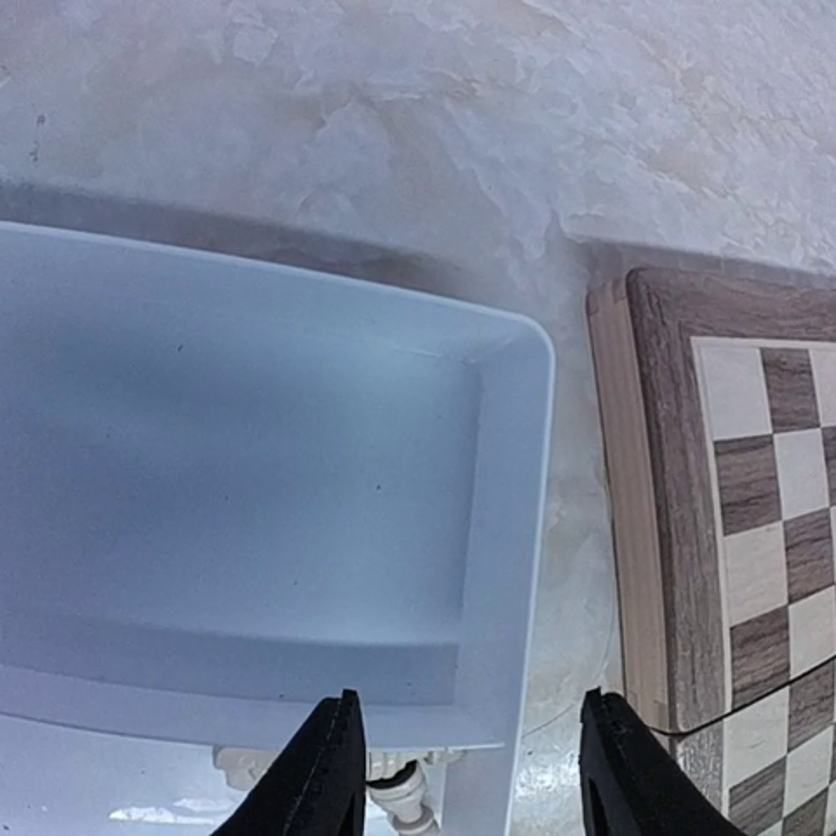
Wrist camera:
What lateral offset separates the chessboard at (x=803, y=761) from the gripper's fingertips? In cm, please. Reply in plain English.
Laterally, the chessboard at (x=803, y=761) lies away from the gripper tips by 12.8 cm right.
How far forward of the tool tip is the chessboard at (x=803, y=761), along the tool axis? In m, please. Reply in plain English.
The along-axis distance from the fingertips to the chessboard at (x=803, y=761) works out to 0.044 m.
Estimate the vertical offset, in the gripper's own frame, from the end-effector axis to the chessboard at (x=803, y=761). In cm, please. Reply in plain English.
In the tool frame, the vertical correction needed to align with the chessboard at (x=803, y=761) is 11.0 cm down.
